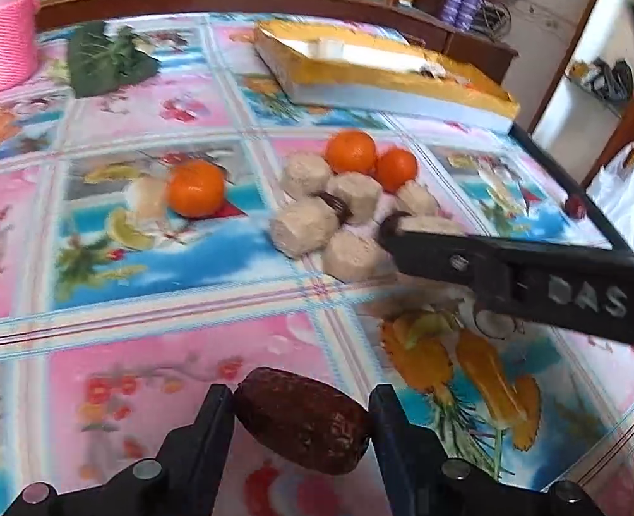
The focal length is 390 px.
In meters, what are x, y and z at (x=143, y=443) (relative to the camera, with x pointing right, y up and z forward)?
(-0.066, -0.070, 0.125)

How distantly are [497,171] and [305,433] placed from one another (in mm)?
337

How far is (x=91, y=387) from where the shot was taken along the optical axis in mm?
134

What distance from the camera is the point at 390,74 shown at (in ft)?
1.080

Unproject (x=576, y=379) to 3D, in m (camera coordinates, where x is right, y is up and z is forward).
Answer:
(0.161, -0.070, 0.192)

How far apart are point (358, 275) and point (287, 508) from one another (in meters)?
0.119

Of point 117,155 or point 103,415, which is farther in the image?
point 117,155

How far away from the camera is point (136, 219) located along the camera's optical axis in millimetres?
203

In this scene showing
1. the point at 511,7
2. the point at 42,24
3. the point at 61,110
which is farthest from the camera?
the point at 511,7

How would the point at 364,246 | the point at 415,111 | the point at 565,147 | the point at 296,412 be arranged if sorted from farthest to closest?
the point at 565,147 > the point at 415,111 > the point at 364,246 > the point at 296,412

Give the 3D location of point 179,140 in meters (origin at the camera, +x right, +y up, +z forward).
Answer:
(-0.099, 0.087, 0.263)

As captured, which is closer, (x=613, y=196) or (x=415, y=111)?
(x=415, y=111)

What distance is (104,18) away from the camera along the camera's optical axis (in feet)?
2.941

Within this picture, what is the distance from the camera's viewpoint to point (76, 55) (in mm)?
274

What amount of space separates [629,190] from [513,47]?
0.965 meters

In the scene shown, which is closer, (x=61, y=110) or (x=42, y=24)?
(x=61, y=110)

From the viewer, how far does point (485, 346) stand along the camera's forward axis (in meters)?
0.196

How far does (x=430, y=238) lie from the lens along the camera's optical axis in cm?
15.0

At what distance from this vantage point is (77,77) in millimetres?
283

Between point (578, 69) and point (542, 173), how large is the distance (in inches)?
39.51

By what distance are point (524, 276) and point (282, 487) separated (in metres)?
0.110

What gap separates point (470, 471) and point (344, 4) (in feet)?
4.794

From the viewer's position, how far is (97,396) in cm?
13.2
